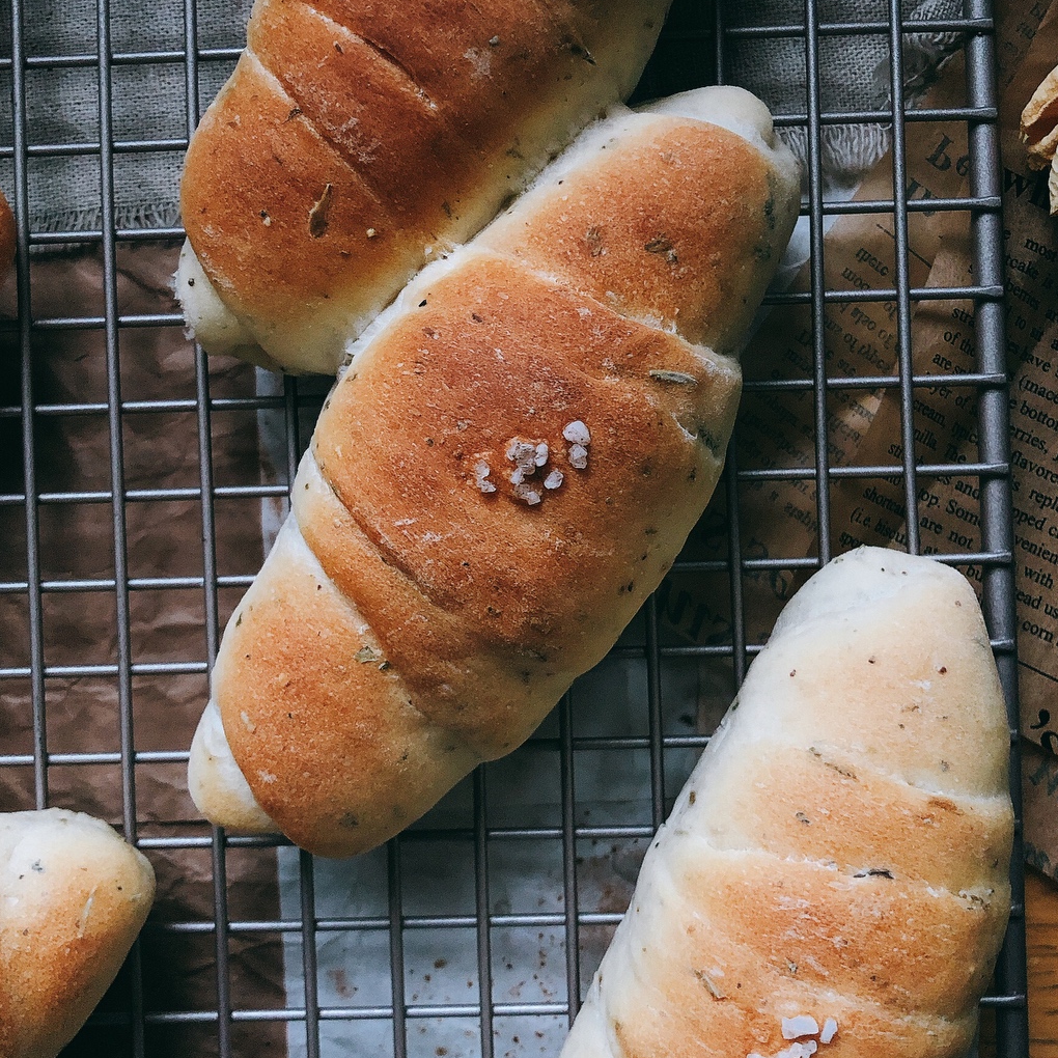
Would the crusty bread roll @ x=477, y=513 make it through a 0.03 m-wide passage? No
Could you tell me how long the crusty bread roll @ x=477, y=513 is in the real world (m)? Best guess, 0.130 m.
